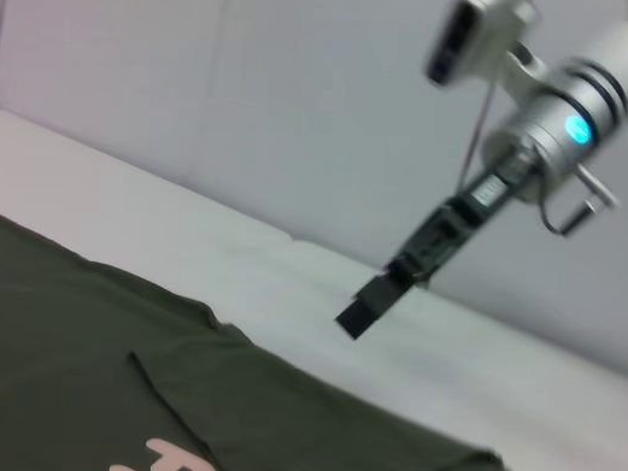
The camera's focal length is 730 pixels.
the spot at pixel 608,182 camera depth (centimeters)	75
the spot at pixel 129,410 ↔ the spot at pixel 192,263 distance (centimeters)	28
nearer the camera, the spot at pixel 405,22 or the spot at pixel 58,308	spot at pixel 58,308
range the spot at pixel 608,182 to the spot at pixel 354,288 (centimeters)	28
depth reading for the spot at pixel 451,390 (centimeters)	60
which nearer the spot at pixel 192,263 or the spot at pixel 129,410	spot at pixel 129,410
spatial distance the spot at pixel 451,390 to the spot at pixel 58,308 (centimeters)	31
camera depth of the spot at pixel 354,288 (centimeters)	78
